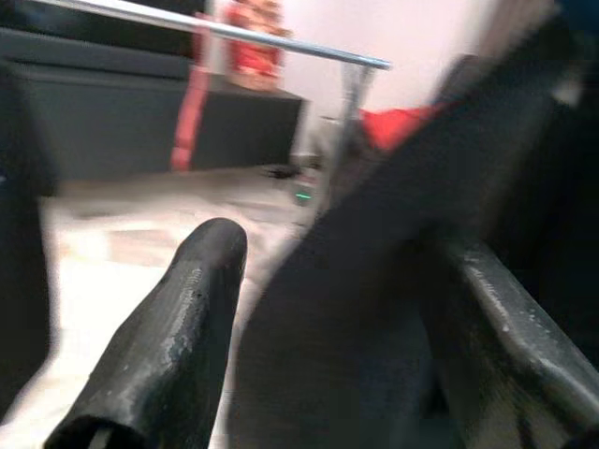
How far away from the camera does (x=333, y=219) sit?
0.293ft

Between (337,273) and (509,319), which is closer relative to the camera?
(509,319)

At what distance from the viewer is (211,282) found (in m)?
0.07

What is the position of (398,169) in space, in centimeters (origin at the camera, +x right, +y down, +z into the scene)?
(2.3, -1.3, 8.6)

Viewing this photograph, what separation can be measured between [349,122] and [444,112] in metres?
0.85

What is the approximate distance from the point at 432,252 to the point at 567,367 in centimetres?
3.3

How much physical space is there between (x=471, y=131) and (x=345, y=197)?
3.2cm

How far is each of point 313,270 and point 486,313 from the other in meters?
0.04

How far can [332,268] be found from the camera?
0.09 meters

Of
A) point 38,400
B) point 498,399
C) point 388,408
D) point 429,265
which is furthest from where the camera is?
point 38,400

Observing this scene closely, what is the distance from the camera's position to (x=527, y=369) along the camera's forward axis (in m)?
0.06

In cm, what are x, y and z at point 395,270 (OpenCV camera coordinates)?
(2.4, 1.1, 9.4)

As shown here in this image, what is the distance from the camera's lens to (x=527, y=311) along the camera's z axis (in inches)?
2.40

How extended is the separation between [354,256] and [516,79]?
53 millimetres

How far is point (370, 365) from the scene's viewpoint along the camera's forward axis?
0.10 m

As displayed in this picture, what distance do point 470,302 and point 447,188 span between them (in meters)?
0.03

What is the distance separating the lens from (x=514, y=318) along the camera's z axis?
0.197ft

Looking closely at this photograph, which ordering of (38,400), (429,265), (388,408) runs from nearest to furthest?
1. (429,265)
2. (388,408)
3. (38,400)

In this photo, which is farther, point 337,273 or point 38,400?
point 38,400

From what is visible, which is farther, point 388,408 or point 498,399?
point 388,408

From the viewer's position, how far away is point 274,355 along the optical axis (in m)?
0.10

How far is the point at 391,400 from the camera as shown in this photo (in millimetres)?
106

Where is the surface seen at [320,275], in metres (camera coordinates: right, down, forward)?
(0.005, 0.012, 0.092)
